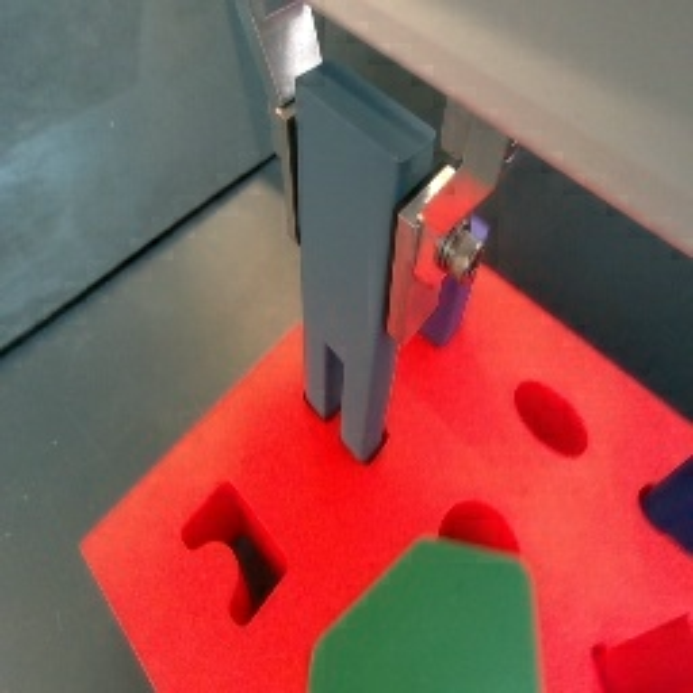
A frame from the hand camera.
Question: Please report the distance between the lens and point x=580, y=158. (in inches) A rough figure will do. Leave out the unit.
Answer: 3

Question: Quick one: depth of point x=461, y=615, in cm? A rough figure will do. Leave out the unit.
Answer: 7

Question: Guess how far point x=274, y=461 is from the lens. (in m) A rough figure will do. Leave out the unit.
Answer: 0.19

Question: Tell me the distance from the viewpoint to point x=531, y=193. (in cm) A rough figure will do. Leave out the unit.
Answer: 27

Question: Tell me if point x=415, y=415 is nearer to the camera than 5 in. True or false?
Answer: false

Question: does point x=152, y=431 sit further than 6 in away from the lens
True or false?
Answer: true

